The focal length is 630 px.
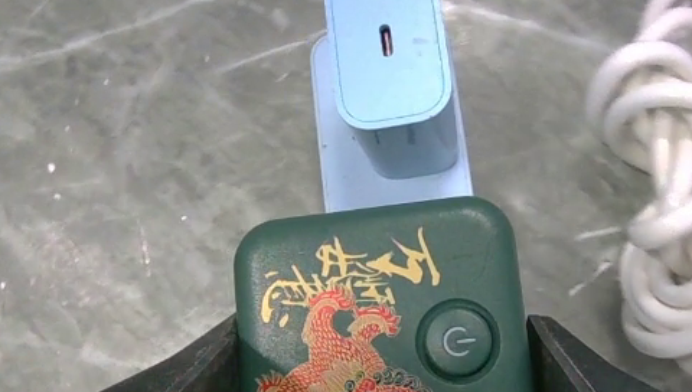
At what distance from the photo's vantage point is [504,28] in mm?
230

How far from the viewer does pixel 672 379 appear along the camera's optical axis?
0.191 meters

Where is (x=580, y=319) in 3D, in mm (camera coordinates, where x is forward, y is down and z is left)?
(200, 41, -79)

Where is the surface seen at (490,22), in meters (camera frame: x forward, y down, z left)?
(0.232, -0.064, -0.054)

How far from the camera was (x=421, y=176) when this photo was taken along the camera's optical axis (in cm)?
16.9

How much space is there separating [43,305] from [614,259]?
0.651 feet

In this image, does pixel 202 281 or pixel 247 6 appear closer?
pixel 202 281

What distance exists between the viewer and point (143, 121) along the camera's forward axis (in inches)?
9.49

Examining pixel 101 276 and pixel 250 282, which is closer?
pixel 250 282

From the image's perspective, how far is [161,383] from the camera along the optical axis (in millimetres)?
100

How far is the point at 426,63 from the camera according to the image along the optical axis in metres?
0.145

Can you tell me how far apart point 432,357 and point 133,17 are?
19.4 centimetres

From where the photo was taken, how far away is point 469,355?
0.111 meters

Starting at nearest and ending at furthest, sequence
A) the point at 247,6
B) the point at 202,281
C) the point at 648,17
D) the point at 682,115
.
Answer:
the point at 682,115
the point at 648,17
the point at 202,281
the point at 247,6

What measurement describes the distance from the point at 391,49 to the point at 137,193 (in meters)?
0.124

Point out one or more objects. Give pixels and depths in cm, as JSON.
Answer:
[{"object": "green plug", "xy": [380, 340], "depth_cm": 11.5}, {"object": "small blue charger", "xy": [386, 51], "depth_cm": 15.0}]

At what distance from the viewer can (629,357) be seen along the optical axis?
195mm

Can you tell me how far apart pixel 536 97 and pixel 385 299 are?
0.437 ft
